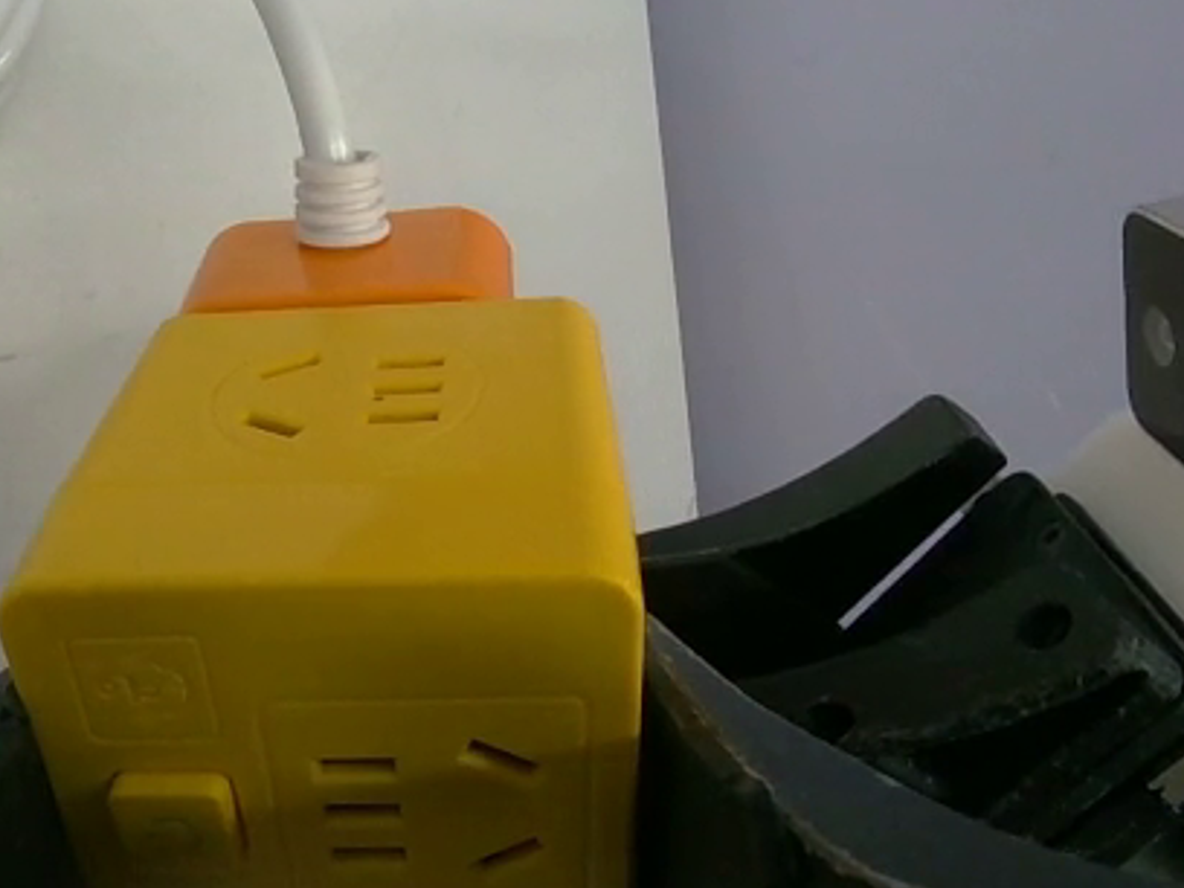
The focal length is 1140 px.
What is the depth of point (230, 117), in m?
0.35
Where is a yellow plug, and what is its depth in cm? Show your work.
Pixel: (320, 607)
Opposite edges: (7, 652), (640, 644)
Size in pixels = √((640 - 7)² + (652 - 644)²) = 633 px
Physical size ≈ 5.6 cm
Depth = focal length × physical size / size in pixels = 1140 × 5.6 / 633 = 10.1 cm
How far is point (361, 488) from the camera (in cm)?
10.6
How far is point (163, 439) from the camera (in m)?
0.12
